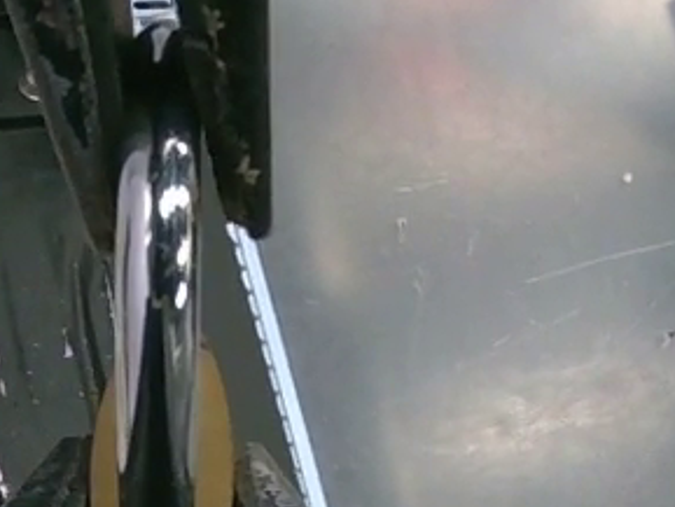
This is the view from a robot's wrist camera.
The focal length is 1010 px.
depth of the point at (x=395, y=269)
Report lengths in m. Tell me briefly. From the viewpoint of this photo, the point at (x=395, y=269) is 0.466 m away.
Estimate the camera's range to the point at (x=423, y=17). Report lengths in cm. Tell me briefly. Looking through the camera, the point at (x=423, y=17) is about 53.7 cm away.
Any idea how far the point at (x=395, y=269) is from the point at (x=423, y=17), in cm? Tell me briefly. The Euclidean distance from the point at (x=395, y=269) to the point at (x=423, y=17) measures 14.7 cm.
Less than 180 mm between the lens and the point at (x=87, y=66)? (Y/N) Y
